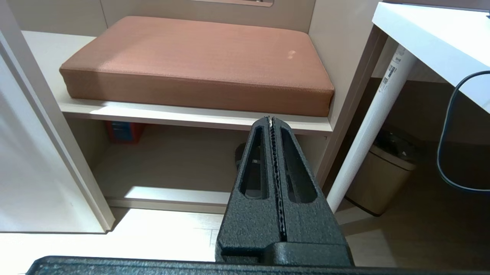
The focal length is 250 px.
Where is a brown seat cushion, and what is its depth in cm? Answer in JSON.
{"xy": [164, 61], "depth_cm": 63.5}
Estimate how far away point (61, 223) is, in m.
0.751
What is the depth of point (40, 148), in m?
0.555
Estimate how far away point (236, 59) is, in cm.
67.8
